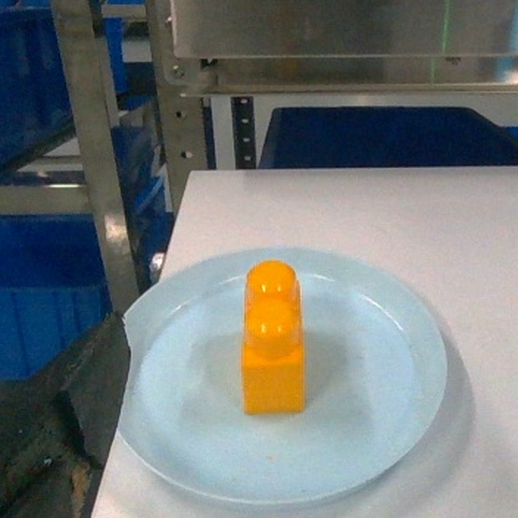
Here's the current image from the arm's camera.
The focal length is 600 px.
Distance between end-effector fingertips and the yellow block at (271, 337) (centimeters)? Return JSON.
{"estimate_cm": 18.9}

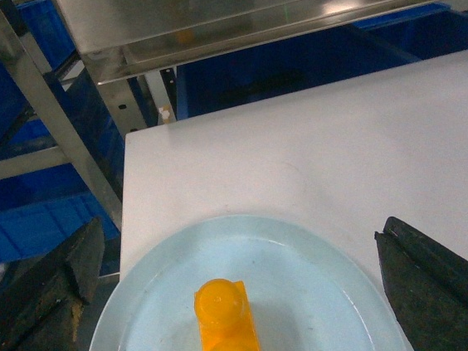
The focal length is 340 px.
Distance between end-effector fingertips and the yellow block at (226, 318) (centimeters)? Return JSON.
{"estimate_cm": 8.7}

